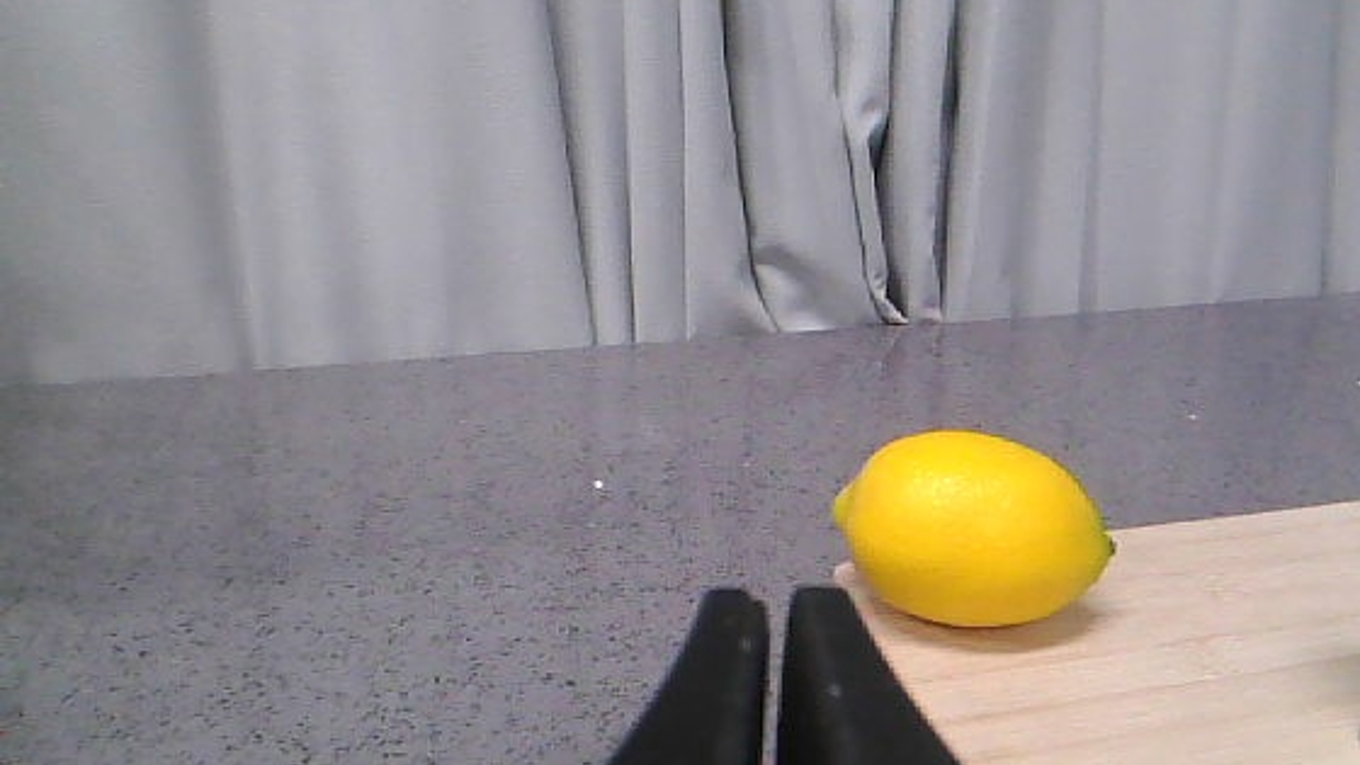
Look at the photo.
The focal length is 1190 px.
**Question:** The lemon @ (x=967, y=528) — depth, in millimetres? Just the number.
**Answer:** 376

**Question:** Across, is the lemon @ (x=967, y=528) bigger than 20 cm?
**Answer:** no

